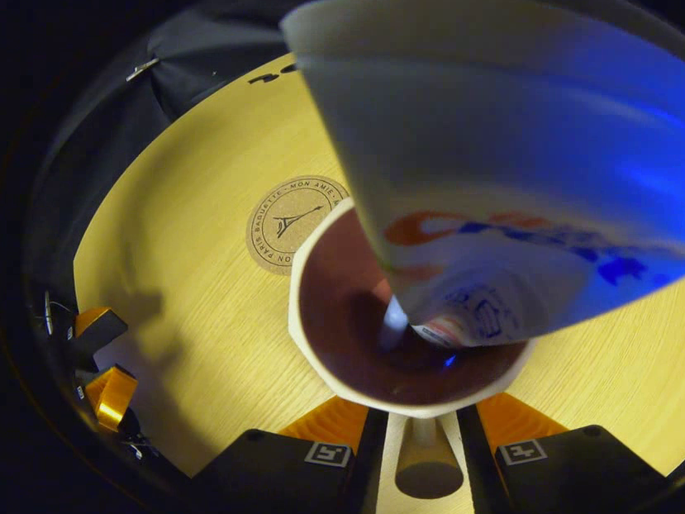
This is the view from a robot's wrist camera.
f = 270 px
Tell me the distance from the viewpoint to the point at (x=372, y=400). Use m. Round it.
roughly 0.06 m
What's the length of the vector from the point at (x=278, y=189) to the point at (x=561, y=429) in m? Round it.
roughly 0.26 m
how about the point at (x=202, y=330), is it farther than 0.37 m from the camera
no
Need to know if the point at (x=278, y=189) is further from the camera than the point at (x=561, y=429).
yes
Between the point at (x=206, y=337) and the point at (x=255, y=243), how far is it in m? Round it.
roughly 0.10 m
What's the camera's distance to the point at (x=206, y=337) in m? Round it.
roughly 0.20 m
Which one is more distant from the lens: the point at (x=255, y=243) or the point at (x=246, y=132)?
the point at (x=246, y=132)
How far do you reckon the point at (x=246, y=132) is from the point at (x=372, y=400) in m? Round it.
roughly 0.35 m
